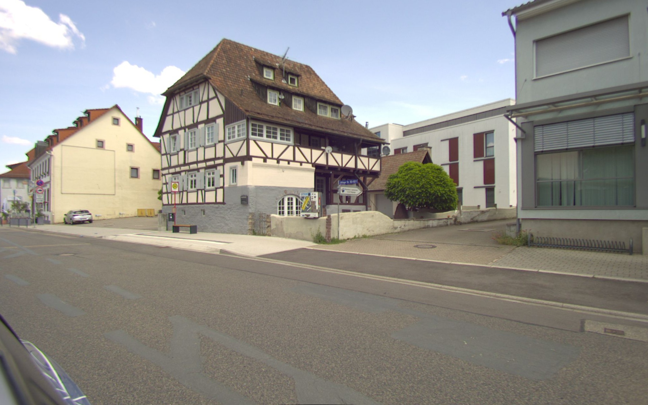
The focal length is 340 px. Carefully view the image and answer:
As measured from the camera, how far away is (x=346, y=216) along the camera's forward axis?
2203cm

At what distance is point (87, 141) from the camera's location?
3882cm

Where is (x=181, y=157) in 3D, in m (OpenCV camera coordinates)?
(-8.82, -2.72, 21.54)

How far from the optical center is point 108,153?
40.4 m

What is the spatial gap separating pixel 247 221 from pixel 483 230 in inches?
457

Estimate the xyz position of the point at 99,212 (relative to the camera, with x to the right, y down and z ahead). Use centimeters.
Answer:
(-2570, 121, 3948)

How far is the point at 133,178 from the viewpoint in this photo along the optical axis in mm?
42593

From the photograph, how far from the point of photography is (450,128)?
40180 millimetres

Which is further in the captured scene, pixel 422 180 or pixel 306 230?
pixel 422 180

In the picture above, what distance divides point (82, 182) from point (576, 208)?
44.7 metres

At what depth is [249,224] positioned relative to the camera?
17222mm

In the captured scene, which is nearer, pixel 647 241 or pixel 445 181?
pixel 647 241

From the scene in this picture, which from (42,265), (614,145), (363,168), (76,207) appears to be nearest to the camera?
(42,265)

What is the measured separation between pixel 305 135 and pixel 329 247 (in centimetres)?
1148

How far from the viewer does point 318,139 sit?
2292 cm

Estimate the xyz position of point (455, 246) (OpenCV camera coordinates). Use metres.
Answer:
(4.69, 1.51, 11.59)

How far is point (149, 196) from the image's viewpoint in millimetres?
43534

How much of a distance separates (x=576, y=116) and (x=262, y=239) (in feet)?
40.3

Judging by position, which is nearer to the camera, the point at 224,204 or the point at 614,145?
the point at 614,145

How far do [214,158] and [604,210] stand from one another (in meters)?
17.5

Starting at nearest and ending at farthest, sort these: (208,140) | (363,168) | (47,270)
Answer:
1. (47,270)
2. (208,140)
3. (363,168)

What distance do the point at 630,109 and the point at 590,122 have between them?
946 mm

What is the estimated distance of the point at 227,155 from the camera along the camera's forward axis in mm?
18367
